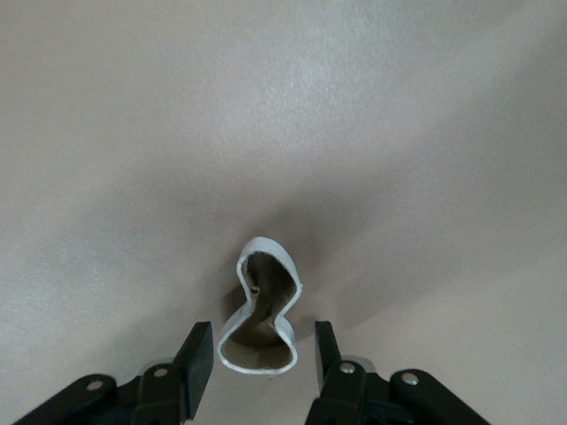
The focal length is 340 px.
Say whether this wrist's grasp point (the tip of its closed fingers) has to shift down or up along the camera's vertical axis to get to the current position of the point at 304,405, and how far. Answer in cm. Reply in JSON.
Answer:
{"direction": "down", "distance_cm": 4.1}

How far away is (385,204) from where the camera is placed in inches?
6.29

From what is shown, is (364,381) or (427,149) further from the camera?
(427,149)

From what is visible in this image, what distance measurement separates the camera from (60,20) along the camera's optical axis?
0.141 metres

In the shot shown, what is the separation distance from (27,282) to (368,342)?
16.8 centimetres

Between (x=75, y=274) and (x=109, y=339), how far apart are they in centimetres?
3.6

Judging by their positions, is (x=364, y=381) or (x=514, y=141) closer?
(x=364, y=381)

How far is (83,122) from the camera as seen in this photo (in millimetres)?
149

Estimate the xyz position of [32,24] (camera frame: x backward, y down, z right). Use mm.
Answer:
(-141, -79, -105)

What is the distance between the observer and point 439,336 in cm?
17.3

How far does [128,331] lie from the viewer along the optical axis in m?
0.167

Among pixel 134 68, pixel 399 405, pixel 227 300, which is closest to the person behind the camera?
pixel 399 405

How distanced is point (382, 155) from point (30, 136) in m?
0.156

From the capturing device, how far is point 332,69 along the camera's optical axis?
14.8cm

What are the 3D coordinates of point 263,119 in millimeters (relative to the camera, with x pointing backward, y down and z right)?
(-151, -41, -10)

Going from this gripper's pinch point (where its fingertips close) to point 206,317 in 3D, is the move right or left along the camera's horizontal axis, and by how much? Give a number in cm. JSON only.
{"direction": "left", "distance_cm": 2.8}

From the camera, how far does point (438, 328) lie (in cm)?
17.3

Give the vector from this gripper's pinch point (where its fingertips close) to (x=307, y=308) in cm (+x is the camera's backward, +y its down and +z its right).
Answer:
(-0.4, -1.3, 2.2)

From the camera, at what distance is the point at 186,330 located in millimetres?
168

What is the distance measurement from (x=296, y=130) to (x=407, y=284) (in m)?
0.092

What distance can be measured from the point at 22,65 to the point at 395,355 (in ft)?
0.713

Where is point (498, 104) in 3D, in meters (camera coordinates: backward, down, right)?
(-0.153, -0.049, 0.096)

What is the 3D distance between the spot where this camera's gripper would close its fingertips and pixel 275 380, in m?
0.028

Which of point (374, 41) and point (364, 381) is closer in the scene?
point (364, 381)

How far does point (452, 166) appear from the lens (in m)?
0.158

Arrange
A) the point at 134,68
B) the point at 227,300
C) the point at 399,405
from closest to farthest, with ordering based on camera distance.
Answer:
the point at 399,405
the point at 134,68
the point at 227,300

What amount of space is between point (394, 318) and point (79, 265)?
15.4 cm
